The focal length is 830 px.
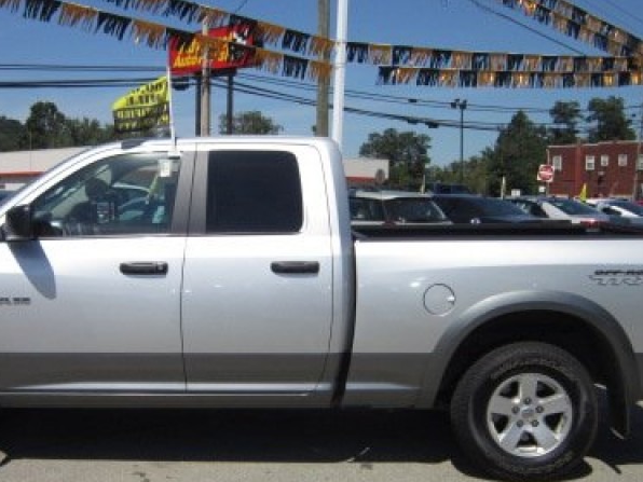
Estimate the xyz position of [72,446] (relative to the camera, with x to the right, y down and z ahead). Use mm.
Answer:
(-1601, 1329, 5182)

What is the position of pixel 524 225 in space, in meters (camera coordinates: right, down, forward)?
(1.37, -0.10, 5.86)

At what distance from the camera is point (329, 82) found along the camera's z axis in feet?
42.4

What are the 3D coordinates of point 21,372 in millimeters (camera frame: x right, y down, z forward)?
(-1687, 739, 4506)

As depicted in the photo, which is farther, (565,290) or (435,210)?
(435,210)

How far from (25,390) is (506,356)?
2731mm

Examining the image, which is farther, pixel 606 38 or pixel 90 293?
pixel 606 38

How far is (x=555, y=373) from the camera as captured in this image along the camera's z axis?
4.82 meters

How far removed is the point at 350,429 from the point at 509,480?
51.3 inches

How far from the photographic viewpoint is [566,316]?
4847 millimetres

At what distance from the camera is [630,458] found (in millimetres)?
5470

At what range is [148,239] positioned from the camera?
14.9 ft

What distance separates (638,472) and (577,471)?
0.38 meters

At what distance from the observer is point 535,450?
191 inches

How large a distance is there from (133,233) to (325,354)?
1270mm

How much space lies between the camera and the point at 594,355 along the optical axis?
5.13 metres

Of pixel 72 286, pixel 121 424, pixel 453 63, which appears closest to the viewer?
pixel 72 286

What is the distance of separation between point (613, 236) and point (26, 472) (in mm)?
3680

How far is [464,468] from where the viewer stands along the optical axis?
509 centimetres

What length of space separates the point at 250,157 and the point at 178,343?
1143mm

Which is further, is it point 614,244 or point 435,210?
point 435,210

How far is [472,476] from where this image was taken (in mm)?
4957

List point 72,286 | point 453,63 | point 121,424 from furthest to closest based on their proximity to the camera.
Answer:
point 453,63 > point 121,424 > point 72,286
